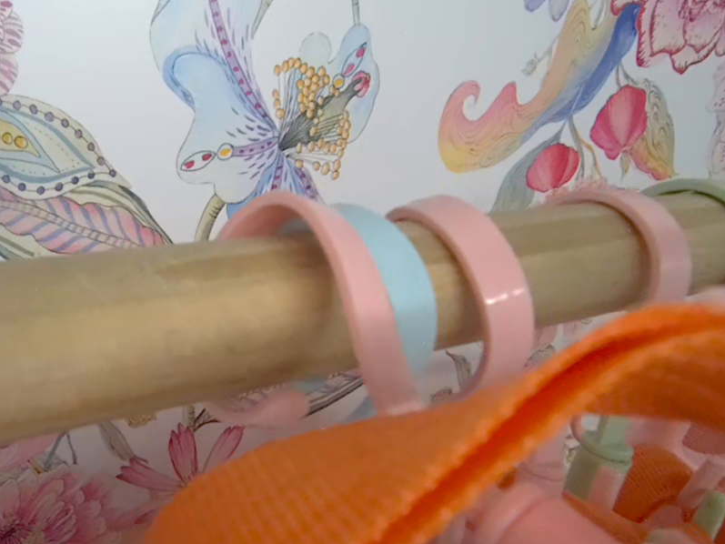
- Using depth, how far is the spot at <681, 138> from the spot at <365, 125>? (Unit: mm) No need to be exact.
= 258
- depth of the spot at <523, 120>
(Unit: mm) No need to be exact.
= 444
- Which is the closer of the two, the spot at <421, 138> or the spot at <681, 138>?
= spot at <421, 138>
- Camera distance of the spot at <452, 252>? (Unit: mm) No need to be exact.
= 130
- depth of the spot at <659, 282>
(Unit: mm) No need to be exact.
= 173
- distance from camera to the spot at <164, 73>? (Unit: mm) No need to be exact.
= 301
